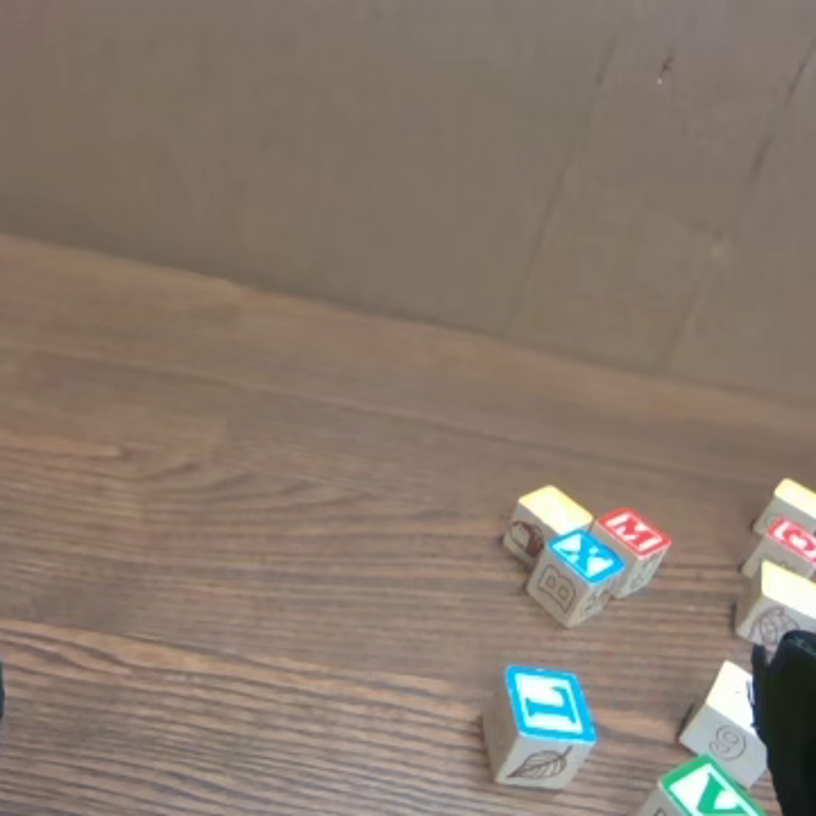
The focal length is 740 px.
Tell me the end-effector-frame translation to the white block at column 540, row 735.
2.3 inches right, then 5.7 inches down, then 4.3 inches forward

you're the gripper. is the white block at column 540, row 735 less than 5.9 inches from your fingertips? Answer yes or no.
No

